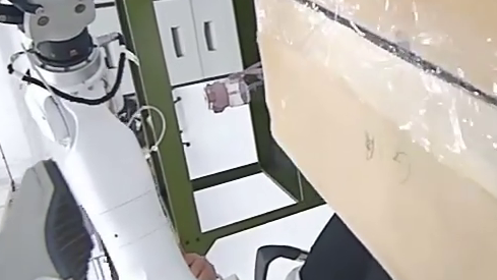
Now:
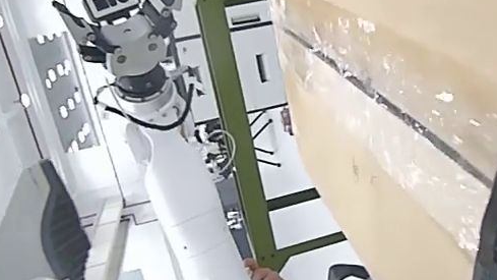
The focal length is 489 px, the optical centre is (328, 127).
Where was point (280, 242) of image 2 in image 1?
[205, 225]
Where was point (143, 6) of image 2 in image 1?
out of view
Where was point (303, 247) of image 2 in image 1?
[231, 229]
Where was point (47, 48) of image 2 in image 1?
out of view
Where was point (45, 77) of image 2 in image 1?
out of view
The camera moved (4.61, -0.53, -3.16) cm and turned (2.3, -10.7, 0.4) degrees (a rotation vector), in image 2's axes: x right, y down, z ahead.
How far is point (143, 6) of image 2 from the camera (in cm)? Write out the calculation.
Same point in image 1: out of view, so can't triangulate
Depth by eye ≈ 57.8 cm
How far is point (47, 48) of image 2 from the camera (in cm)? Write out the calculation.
Same point in image 1: out of view, so can't triangulate
Depth by eye ≈ 697.6 cm
